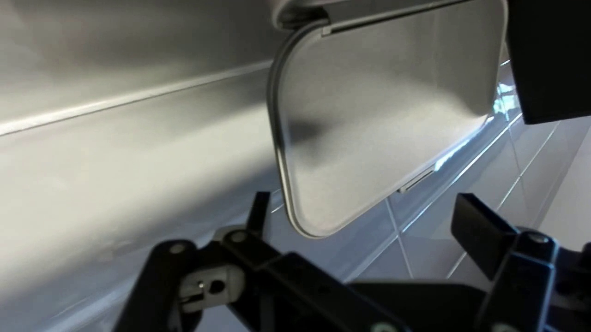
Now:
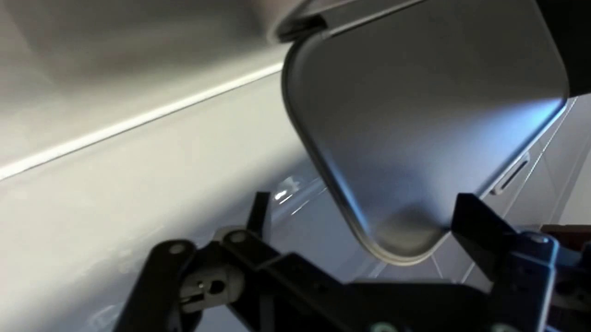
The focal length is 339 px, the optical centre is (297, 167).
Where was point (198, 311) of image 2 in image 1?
on the gripper
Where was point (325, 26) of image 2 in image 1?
[326, 19]
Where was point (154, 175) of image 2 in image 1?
[138, 157]
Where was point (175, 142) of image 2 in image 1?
[162, 125]
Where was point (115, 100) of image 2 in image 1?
[104, 75]
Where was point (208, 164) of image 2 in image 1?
[194, 151]
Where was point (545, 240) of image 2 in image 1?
on the gripper
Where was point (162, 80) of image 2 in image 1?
[155, 61]
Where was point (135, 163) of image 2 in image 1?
[119, 141]
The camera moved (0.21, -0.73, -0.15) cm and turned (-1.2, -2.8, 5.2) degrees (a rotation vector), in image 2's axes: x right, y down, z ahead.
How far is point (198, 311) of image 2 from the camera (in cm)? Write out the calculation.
Match in image 1: it moves with the camera, so can't triangulate
Depth ≈ 11.1 cm
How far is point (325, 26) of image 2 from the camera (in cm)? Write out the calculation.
Match in image 1: (326, 19)
Lens distortion: small
Without the rotation = (326, 19) rotated by (1.2, 2.8, -5.2) degrees = (329, 7)
Disparity in y = 7 - 26 = -19 px
Pixels from centre = 7 - 167 = -160 px
Depth = (focal length × move down - pixels from centre × move ahead) / disparity = (339 × (-0.73) - (-160) × (-0.15)) / (-19) = (-247.47 - 24) / (-19) = -271.47 / (-19) = 14.3 cm
